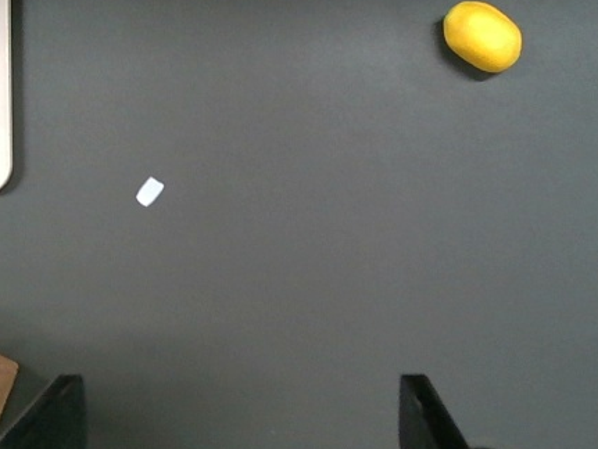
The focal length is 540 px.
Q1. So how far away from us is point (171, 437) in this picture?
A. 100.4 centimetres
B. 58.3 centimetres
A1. B

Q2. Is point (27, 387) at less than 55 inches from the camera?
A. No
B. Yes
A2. B

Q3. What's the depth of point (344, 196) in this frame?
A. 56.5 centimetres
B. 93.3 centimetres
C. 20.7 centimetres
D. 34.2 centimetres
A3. A

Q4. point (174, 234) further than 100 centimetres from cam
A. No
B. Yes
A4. A

